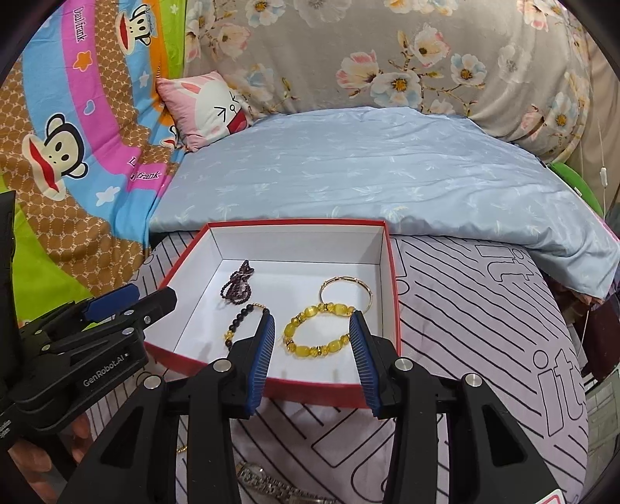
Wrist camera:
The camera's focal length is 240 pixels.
how far away is the box seen at column 310, row 394 from the camera in this shot Answer: 0.152 m
From this vantage point, how far off is the point at column 148, row 231? Answer: 0.397 m
Depth-wise, the point at column 200, row 207 or the point at column 326, row 288: which comes first? Answer: the point at column 326, row 288
For this image, determine the depth of the point at column 171, row 389. Answer: 0.066 m
Compared to the point at column 196, row 424, how much farther from the lens is the point at column 155, row 278? Answer: 0.275 m
How far away from the viewer does the point at column 477, row 191 sit? Answer: 0.363 m
